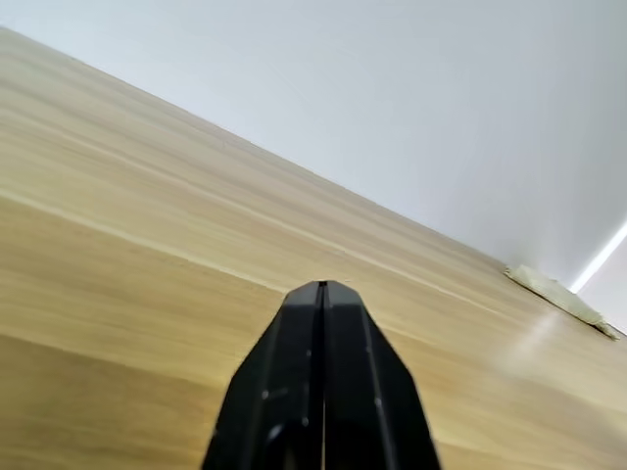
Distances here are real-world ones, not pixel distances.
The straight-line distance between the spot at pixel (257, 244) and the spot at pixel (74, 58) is 510 mm.
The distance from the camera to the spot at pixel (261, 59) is 503 mm.
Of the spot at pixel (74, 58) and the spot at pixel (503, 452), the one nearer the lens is the spot at pixel (503, 452).
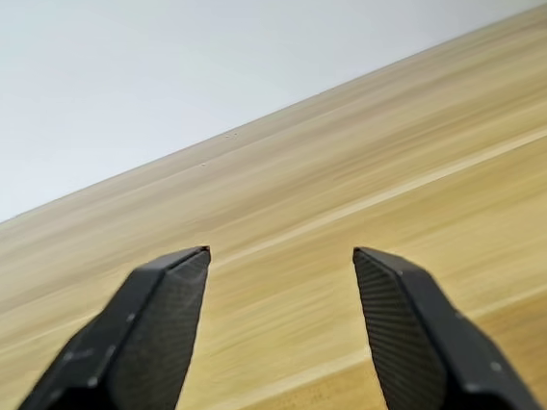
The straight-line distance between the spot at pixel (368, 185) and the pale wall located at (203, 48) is 371 mm.
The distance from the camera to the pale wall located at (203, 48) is 487 mm.
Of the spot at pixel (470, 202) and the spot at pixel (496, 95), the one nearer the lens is the spot at pixel (470, 202).
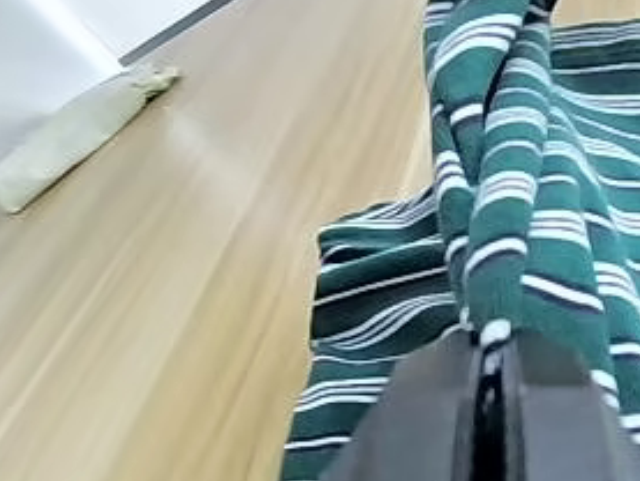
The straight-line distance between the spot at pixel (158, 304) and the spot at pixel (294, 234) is 99 mm.
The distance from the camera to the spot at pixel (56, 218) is 714 mm.
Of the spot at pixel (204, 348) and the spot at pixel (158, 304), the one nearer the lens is the spot at pixel (204, 348).
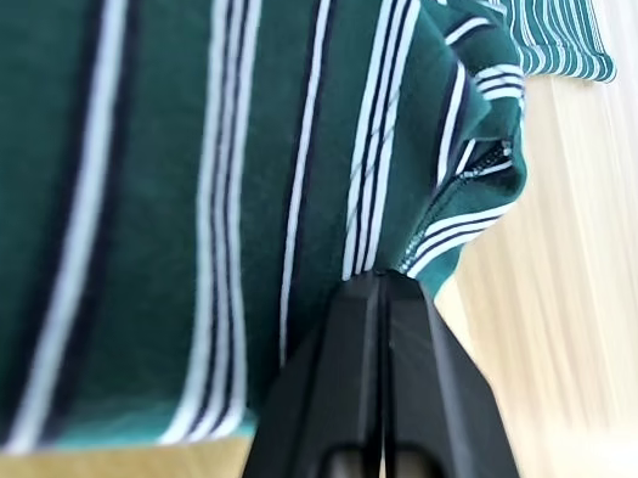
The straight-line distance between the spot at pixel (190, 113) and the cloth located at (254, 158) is 16 mm.
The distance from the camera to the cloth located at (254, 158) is 88 mm.
